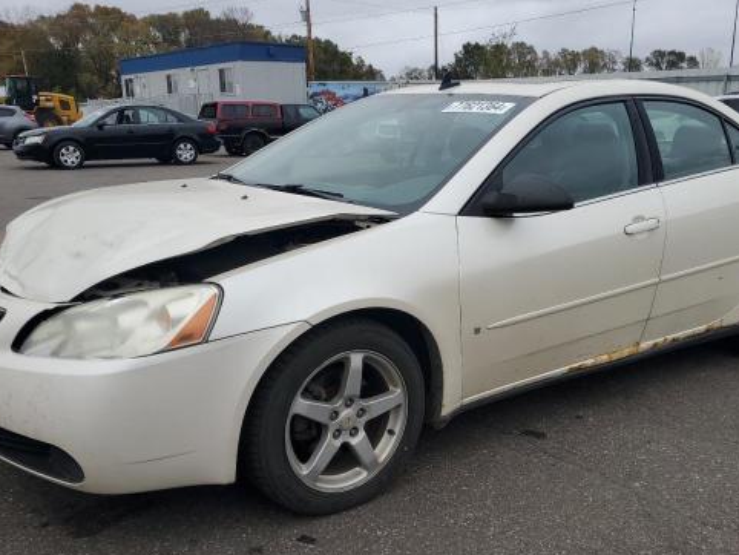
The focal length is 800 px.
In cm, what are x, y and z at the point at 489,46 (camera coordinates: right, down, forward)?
(897, -1714, 5996)

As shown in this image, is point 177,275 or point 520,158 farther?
point 520,158

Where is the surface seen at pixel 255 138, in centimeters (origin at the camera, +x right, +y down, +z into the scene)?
(-349, -425, 2484)

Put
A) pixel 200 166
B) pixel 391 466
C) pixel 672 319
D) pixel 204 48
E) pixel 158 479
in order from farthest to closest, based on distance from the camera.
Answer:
1. pixel 204 48
2. pixel 200 166
3. pixel 672 319
4. pixel 391 466
5. pixel 158 479

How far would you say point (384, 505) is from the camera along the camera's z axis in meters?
2.97

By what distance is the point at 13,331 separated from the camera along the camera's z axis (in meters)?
2.63

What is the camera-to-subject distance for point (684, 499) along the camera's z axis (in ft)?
9.83

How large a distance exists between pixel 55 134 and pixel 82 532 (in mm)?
17708

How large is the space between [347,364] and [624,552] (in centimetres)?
114

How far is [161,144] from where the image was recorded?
67.0 ft

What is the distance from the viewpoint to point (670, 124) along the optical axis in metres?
4.08

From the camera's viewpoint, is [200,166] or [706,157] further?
[200,166]

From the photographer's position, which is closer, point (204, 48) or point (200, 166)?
point (200, 166)

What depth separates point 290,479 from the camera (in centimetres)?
274

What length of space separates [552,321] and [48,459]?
2012 mm

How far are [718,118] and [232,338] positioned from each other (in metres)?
3.13

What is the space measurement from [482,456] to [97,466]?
1.62 meters

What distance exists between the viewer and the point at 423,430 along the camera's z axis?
3638 mm

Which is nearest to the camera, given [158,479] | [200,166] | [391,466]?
[158,479]

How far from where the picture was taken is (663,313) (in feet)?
12.6

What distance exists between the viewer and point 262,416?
2634 millimetres

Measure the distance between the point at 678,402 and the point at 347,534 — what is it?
2.05 m

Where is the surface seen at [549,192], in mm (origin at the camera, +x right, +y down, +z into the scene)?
(708, -334, 3139)
